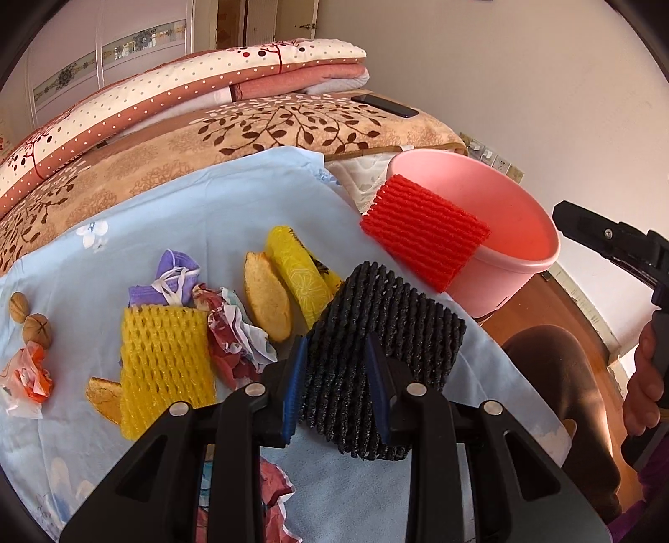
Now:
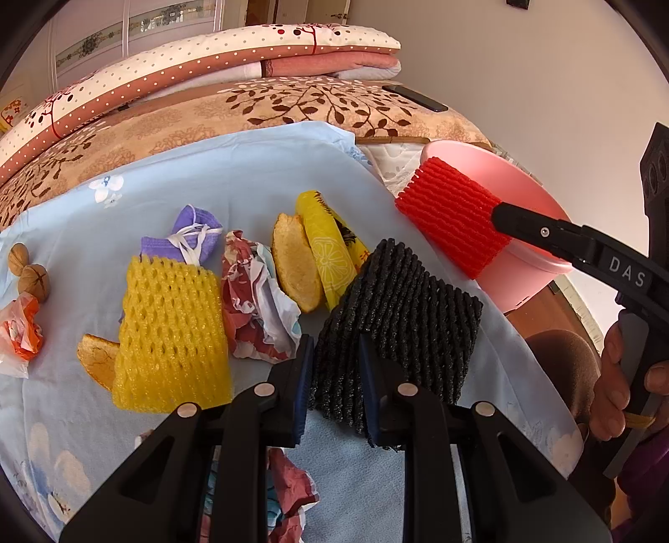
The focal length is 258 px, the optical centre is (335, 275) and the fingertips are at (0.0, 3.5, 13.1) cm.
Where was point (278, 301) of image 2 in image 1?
[253, 337]
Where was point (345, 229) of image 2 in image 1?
[317, 262]
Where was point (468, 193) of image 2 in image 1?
[430, 208]
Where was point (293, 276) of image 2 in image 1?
[267, 309]
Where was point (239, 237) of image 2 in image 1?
[205, 289]
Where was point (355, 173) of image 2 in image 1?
[323, 197]
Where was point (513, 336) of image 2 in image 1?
[486, 342]
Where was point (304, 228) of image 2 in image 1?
[274, 263]
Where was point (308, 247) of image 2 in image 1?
[279, 280]
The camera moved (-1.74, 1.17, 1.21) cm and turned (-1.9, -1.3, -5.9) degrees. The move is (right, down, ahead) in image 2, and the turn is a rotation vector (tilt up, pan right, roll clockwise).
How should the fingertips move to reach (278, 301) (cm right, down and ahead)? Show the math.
Match in image 1: (253, 337)
Lens distortion: too large to triangulate
Estimated depth ≈ 11.8 cm
Right of the camera = (x − centre x) × depth ÷ focal length = (278 − 335) × 11.8 ÷ 258 = -2.6 cm
Down from the camera = (y − centre y) × depth ÷ focal length = (301 − 275) × 11.8 ÷ 258 = 1.2 cm
Offset = (right, down, depth) − fingertips = (-2.6, 1.2, 11.8) − (0.0, 3.5, 13.1) = (-2.6, -2.3, -1.3) cm
Between the fingers? no
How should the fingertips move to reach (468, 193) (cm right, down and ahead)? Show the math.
Match in image 1: (430, 208)
Lens distortion: too large to triangulate
Estimated depth ≈ 16.5 cm
Right of the camera ≈ 9.8 cm
Down from the camera ≈ -6.1 cm
Offset = (right, down, depth) − fingertips = (9.8, -6.1, 16.5) − (0.0, 3.5, 13.1) = (9.8, -9.6, 3.4) cm
Between the fingers? no
